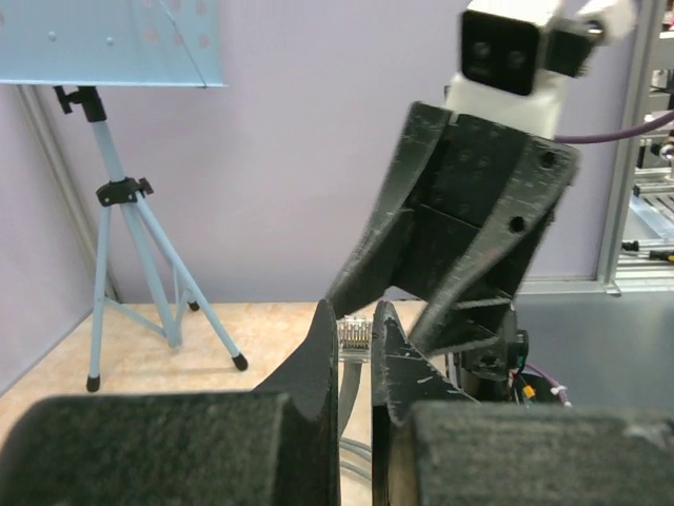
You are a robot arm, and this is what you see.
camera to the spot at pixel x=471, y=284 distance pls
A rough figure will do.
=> 7 inches
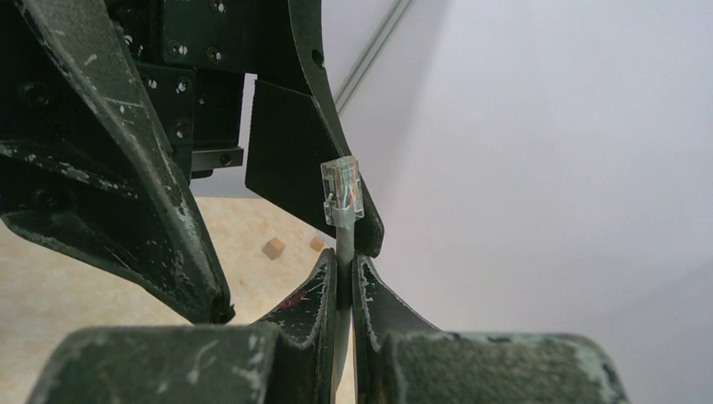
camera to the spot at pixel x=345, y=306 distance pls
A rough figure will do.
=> 5 inches
